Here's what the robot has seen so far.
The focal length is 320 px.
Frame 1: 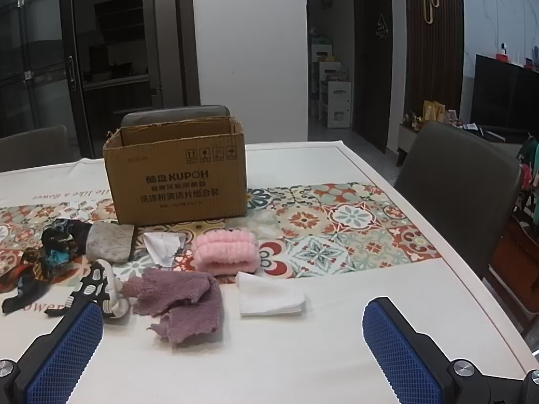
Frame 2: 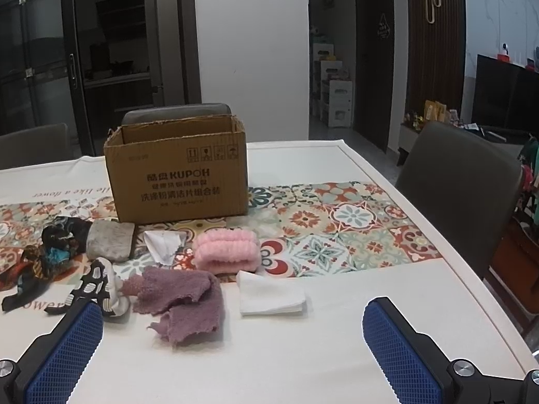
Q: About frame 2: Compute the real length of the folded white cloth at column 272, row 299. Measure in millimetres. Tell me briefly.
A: Around 78 millimeters long.
